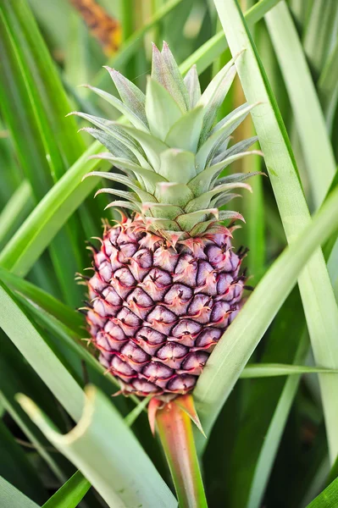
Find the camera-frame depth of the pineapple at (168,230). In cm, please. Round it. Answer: That's 46 cm.
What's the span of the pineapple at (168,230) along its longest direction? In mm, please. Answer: It's 240 mm long.
